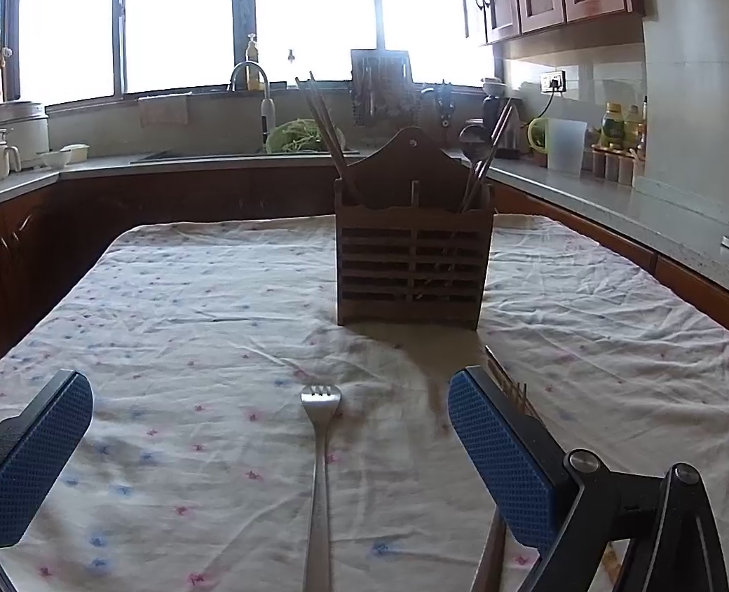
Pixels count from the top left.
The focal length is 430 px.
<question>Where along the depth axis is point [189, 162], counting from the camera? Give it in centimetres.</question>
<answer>Estimated at 127.1 centimetres.</answer>
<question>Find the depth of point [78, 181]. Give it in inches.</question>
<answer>Somewhere near 47.9 inches.</answer>
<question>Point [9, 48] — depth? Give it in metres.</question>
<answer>It's about 1.428 metres away.</answer>
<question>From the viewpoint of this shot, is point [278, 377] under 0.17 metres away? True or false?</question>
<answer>False</answer>
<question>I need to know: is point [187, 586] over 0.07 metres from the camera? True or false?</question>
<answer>True</answer>
